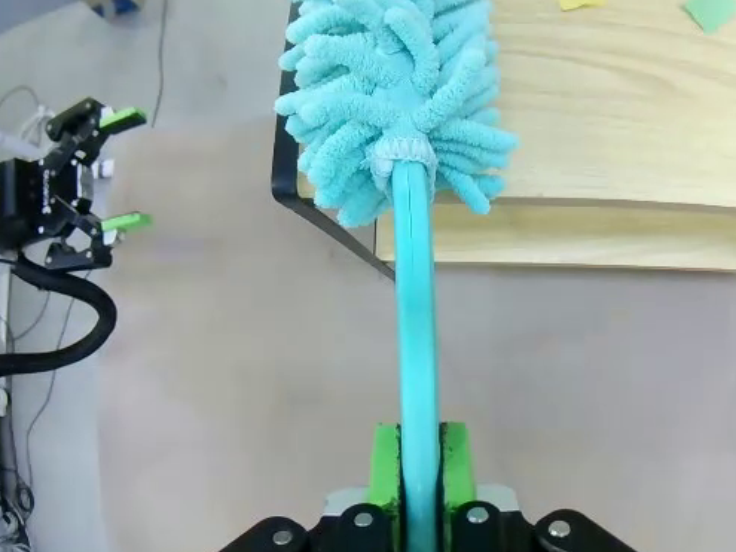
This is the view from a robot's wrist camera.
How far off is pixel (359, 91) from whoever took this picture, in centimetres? 13.8 centimetres.
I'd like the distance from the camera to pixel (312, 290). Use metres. 0.590 metres.
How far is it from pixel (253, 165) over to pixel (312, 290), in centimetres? 16.9 centimetres.
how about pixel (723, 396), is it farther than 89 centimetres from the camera No.
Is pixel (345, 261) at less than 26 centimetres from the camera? No.
